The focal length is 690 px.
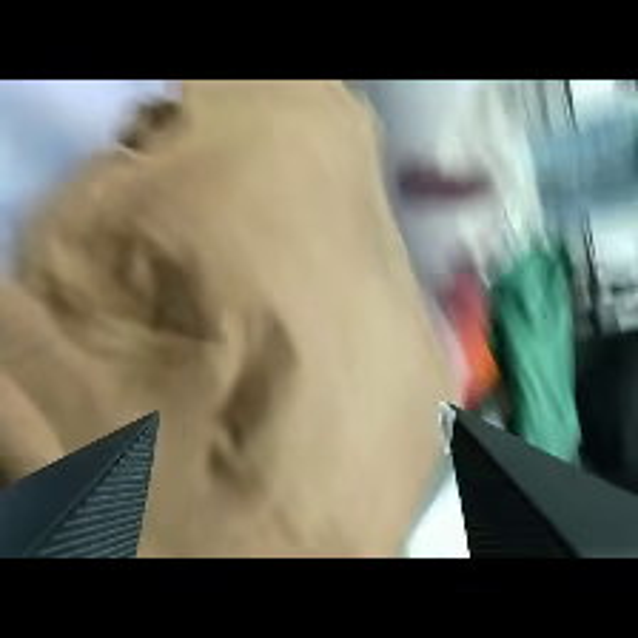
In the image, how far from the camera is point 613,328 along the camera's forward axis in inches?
62.68

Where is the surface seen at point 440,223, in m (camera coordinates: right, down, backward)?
(0.161, -0.120, -0.772)

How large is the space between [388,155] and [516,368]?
1.174 feet

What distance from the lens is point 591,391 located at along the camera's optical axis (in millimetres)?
1588

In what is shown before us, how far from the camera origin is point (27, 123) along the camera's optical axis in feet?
1.190

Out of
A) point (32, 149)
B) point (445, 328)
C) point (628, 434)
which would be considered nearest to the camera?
point (32, 149)

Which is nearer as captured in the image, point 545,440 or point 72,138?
point 72,138

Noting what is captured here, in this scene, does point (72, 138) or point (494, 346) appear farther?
point (494, 346)

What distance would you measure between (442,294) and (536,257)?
19.6cm

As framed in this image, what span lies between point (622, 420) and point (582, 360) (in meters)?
0.159

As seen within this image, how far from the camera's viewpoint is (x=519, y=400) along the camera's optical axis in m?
0.903

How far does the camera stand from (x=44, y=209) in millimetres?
365

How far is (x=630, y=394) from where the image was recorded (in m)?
1.553

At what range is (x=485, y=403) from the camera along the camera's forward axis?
0.873 meters

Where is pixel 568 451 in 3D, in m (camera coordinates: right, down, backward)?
(0.403, 0.181, -1.019)

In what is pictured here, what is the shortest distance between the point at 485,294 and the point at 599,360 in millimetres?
863

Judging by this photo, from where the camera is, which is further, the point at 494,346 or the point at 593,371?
the point at 593,371

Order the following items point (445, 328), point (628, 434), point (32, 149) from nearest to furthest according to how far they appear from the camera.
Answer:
point (32, 149)
point (445, 328)
point (628, 434)

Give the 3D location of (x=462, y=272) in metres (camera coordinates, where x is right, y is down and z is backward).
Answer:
(0.199, -0.070, -0.823)

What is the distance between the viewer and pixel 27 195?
0.361m

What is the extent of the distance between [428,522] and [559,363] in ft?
1.201

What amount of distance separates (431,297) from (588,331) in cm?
101.3

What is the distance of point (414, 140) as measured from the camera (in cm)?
72.6
